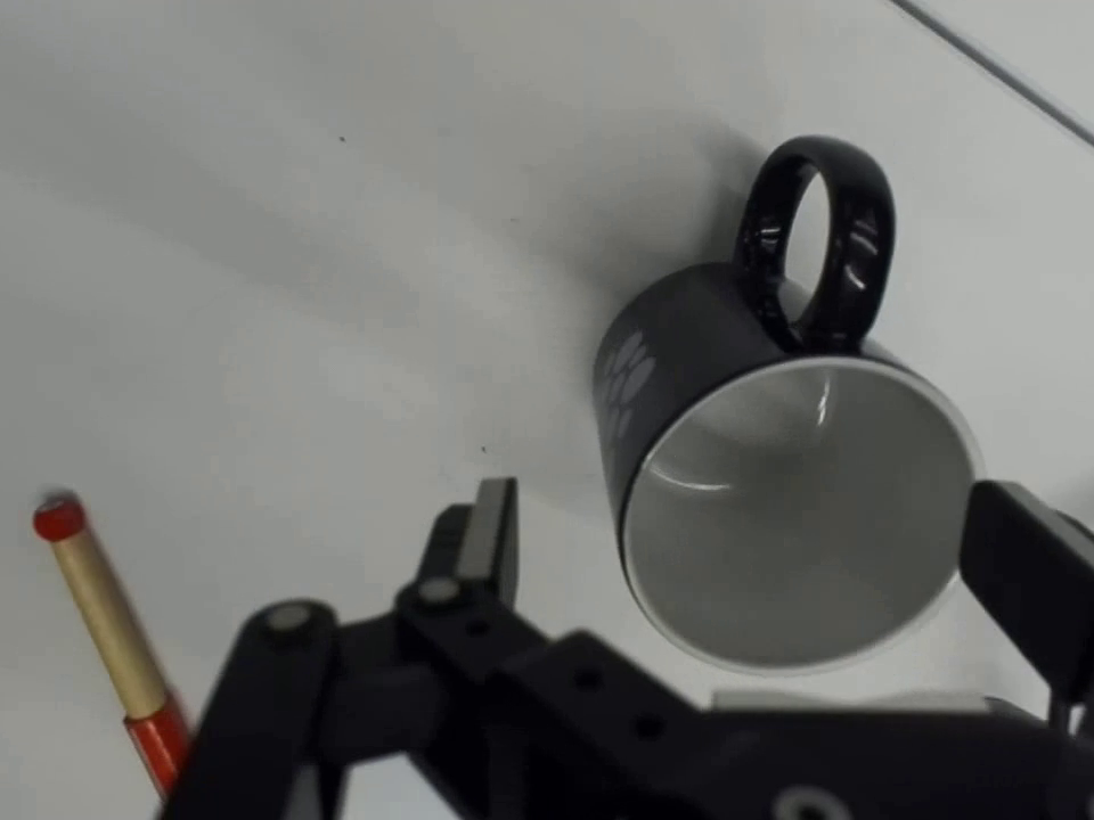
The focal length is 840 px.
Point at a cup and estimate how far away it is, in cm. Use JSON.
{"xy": [793, 465], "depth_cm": 28.2}
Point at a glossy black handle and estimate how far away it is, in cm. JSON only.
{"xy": [834, 322], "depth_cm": 18.4}
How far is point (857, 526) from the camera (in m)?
0.238
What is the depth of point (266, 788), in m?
0.082
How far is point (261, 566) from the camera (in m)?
0.291
